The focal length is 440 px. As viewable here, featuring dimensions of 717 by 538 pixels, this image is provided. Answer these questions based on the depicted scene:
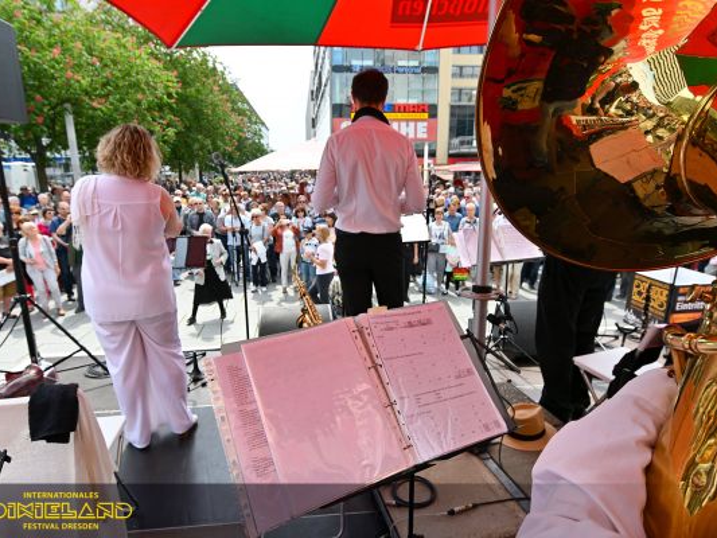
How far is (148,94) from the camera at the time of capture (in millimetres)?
15170

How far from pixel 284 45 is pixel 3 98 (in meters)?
1.98

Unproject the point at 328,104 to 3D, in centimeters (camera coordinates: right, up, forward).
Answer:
(-267, 1495, 4012)

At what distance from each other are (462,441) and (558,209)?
28.4 inches

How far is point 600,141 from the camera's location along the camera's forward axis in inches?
39.2

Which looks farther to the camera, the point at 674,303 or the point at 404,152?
the point at 674,303

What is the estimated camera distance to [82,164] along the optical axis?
17683mm

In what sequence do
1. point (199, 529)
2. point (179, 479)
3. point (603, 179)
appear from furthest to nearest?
point (179, 479)
point (199, 529)
point (603, 179)

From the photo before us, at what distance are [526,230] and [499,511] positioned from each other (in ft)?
5.06

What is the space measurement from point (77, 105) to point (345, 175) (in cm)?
1375

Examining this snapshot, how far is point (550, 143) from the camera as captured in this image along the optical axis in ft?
3.31

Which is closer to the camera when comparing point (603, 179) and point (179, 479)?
point (603, 179)

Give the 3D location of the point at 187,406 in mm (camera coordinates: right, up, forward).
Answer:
(-1214, -981, 3172)

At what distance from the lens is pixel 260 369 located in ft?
3.89

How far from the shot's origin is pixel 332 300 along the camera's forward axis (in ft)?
18.8

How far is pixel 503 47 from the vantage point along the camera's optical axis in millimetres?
927

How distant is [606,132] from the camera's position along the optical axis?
100 centimetres

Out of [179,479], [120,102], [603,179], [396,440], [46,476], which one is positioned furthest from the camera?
[120,102]

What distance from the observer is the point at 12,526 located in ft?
5.34

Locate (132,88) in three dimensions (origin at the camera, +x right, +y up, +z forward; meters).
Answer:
(-7.39, 5.93, 14.65)

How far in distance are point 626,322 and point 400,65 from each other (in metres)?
36.1

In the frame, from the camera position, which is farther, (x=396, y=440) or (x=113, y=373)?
(x=113, y=373)

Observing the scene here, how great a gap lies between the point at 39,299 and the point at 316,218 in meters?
5.40
